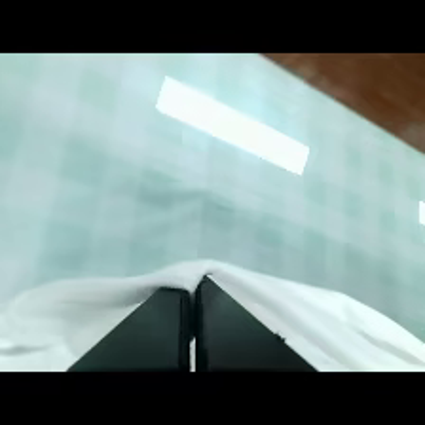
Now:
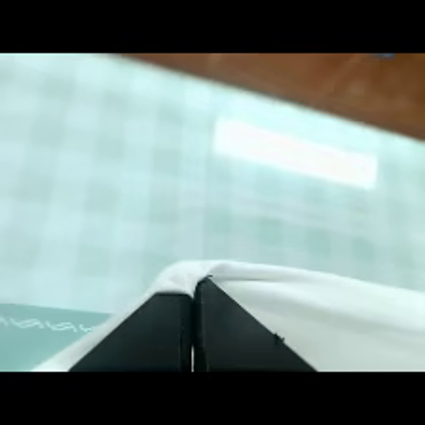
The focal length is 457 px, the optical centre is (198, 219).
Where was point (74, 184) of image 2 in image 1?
[30, 131]
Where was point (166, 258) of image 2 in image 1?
[139, 244]
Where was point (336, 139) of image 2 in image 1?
[328, 126]
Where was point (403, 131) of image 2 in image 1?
[387, 129]
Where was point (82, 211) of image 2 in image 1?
[37, 169]
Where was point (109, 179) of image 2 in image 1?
[76, 130]
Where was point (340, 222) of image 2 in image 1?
[324, 221]
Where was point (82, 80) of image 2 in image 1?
out of view
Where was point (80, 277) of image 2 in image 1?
[28, 261]
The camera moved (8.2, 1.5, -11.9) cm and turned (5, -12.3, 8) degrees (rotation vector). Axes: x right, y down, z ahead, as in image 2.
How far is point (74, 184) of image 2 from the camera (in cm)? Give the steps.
Same point in image 1: (30, 131)
Lens distortion: small
With the camera's turn undone = (30, 131) rotated by (-5, 12.3, -8) degrees = (129, 191)
Disparity in x = 129 − 74 = 55 px
Pixels from centre = 129 − 198 = -69 px
Depth = (focal length × move right − pixels from centre × move ahead) / disparity = (457 × 8.2 − (-69) × (-11.9)) / 55 = (3747.4 − 821.1) / 55 = 2926.3 / 55 = 53.2 cm
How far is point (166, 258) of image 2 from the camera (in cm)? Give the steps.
Same point in image 1: (139, 244)
Lens distortion: small
With the camera's turn undone = (139, 244) rotated by (-5, 12.3, -8) degrees = (244, 285)
Disparity in x = 244 − 166 = 78 px
Pixels from centre = 244 − 198 = 46 px
Depth = (focal length × move right − pixels from centre × move ahead) / disparity = (457 × 8.2 − 46 × (-11.9)) / 78 = (3747.4 − (-547.4)) / 78 = 4294.8 / 78 = 55.1 cm
